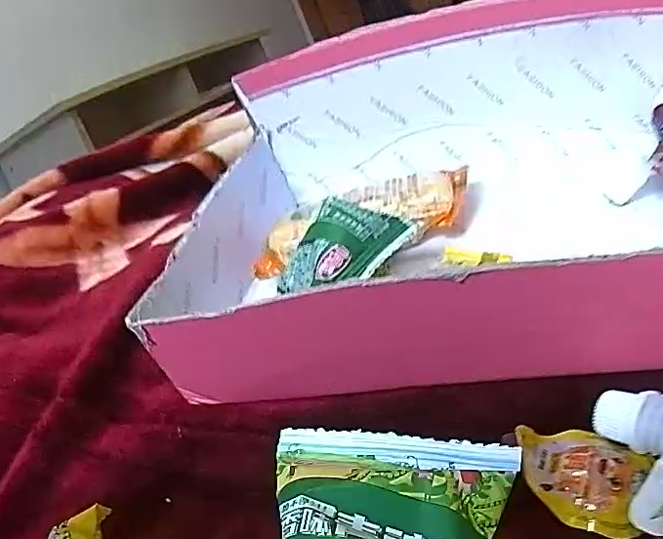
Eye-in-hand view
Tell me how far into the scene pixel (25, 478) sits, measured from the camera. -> about 23.6 cm
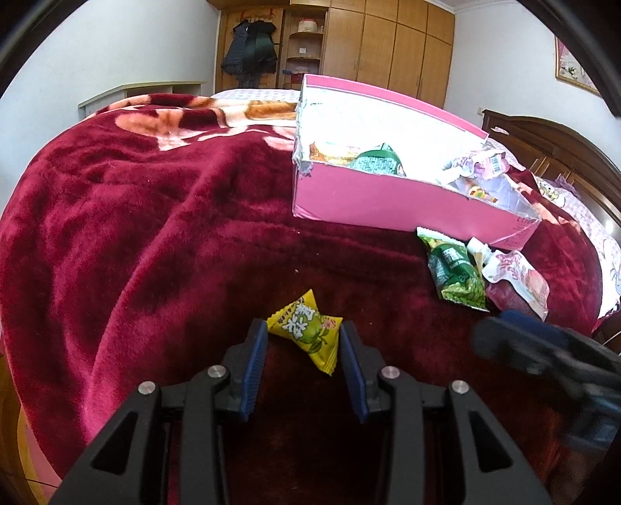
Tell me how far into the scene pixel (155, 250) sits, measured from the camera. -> about 12.1 cm
